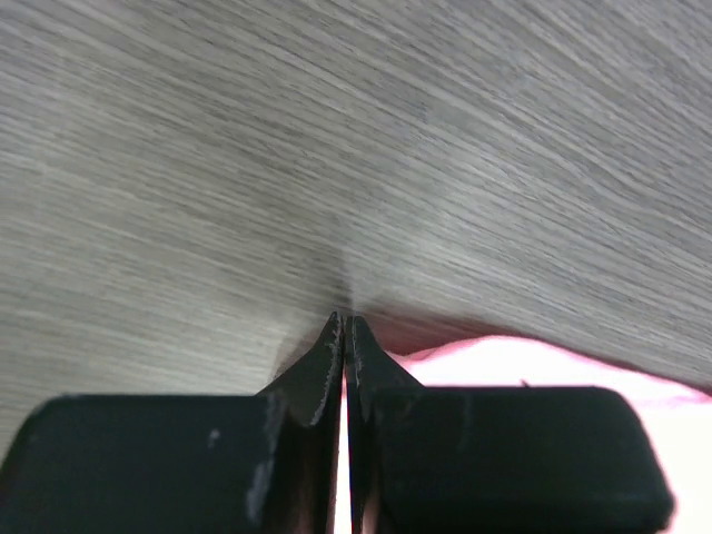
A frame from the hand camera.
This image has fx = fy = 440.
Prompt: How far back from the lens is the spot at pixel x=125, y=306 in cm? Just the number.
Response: 14.1

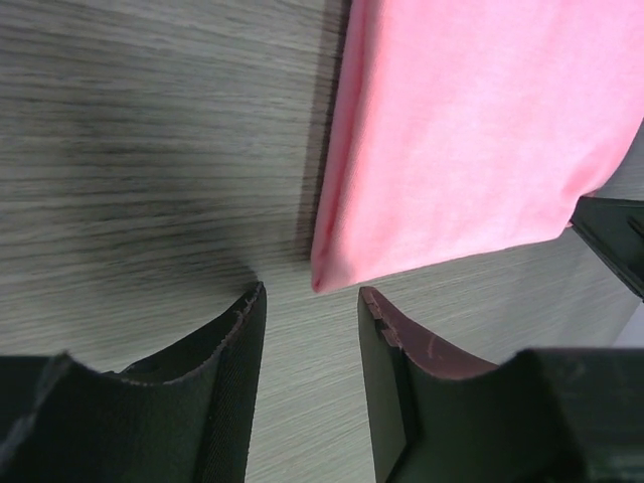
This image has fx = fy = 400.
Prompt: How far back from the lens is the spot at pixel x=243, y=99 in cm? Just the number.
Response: 11.5

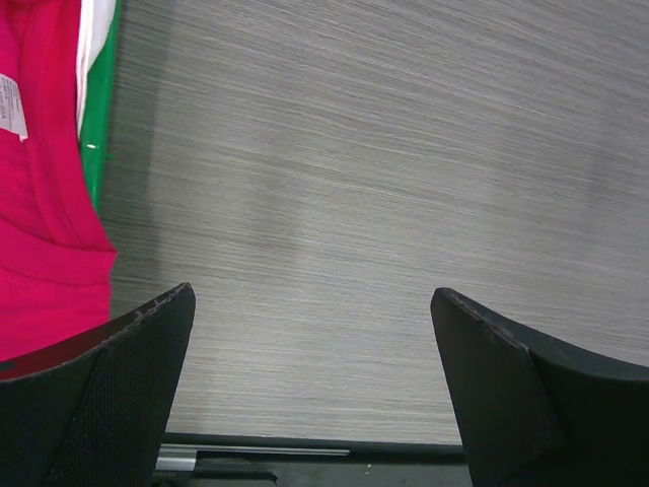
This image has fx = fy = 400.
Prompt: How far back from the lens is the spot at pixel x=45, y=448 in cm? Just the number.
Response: 6.8

